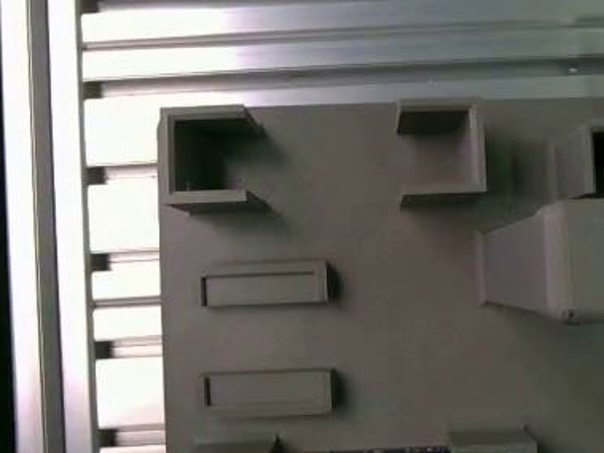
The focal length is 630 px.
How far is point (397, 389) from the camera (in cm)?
28.1
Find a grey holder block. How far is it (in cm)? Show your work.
Pixel: (588, 259)
Edge pixels: (573, 201), (573, 321)
Apparent size = 321 − 201 = 120 px
Real size ≈ 2.8 cm
Depth = focal length × real size ÷ apparent size = 630 × 2.8 ÷ 120 = 14.7 cm
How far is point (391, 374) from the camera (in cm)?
28.1
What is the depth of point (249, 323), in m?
0.280
